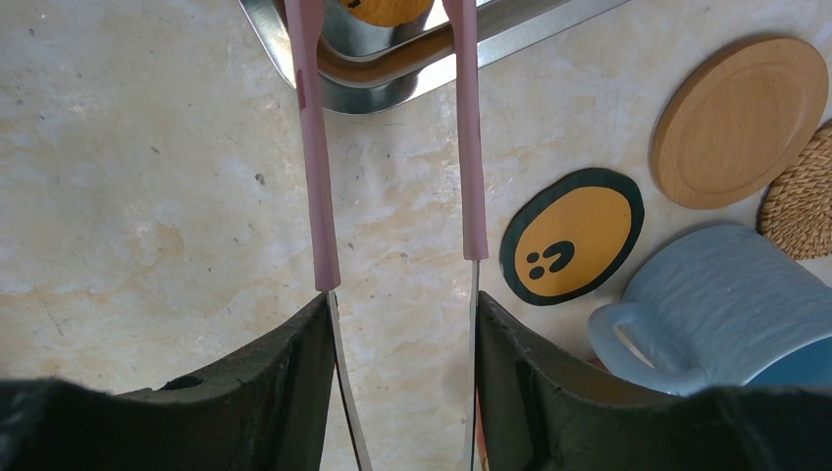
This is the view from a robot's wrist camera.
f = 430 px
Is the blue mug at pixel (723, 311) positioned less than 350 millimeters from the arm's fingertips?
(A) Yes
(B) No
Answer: (A)
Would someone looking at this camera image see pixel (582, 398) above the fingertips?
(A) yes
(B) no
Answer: (B)
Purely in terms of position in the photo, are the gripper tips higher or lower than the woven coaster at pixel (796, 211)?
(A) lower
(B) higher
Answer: (A)
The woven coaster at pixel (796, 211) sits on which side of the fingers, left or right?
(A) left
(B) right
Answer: (B)
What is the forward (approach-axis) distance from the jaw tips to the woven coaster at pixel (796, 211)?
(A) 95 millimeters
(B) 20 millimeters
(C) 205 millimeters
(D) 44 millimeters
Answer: (A)
